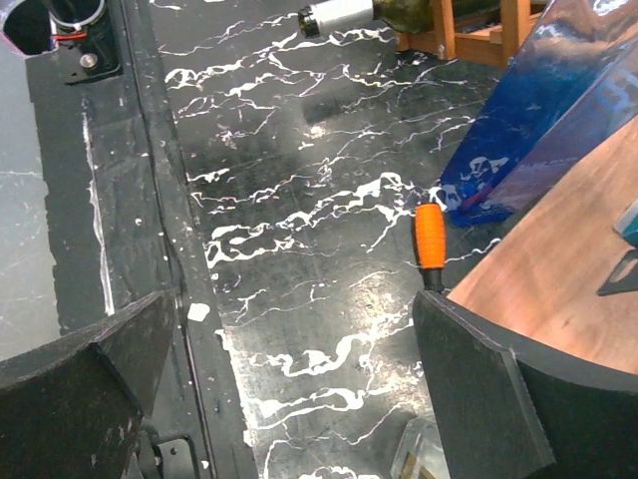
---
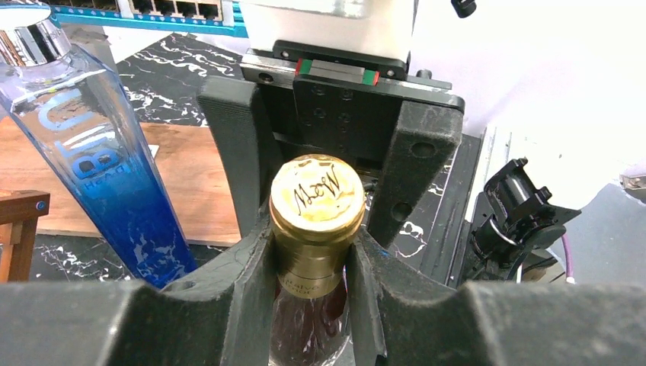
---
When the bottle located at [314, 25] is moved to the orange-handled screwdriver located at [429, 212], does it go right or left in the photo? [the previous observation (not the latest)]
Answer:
Right
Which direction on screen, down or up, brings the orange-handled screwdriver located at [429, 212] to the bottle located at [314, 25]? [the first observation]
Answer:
Up
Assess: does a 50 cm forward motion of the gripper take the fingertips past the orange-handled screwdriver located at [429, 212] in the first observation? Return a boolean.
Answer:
True
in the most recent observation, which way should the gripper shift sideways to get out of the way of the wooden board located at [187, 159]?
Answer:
Right
